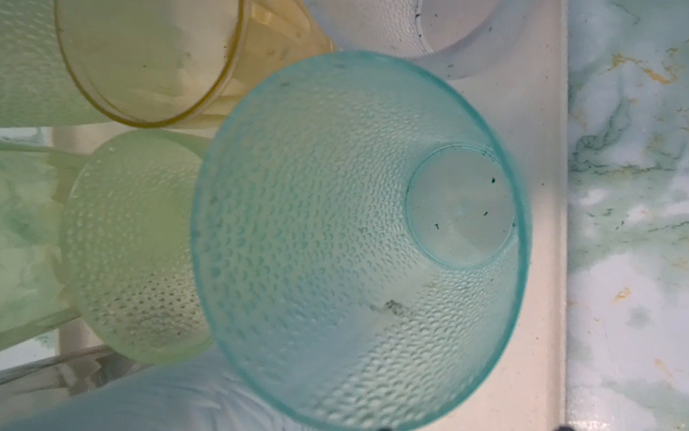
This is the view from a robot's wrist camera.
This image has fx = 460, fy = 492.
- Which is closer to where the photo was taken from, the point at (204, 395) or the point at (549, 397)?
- The point at (204, 395)
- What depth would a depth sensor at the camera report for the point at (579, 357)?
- 18.7 centimeters
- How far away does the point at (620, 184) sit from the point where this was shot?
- 17.4 centimeters
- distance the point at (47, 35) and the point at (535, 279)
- 20.8 centimeters
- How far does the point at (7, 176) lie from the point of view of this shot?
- 19.8 centimeters
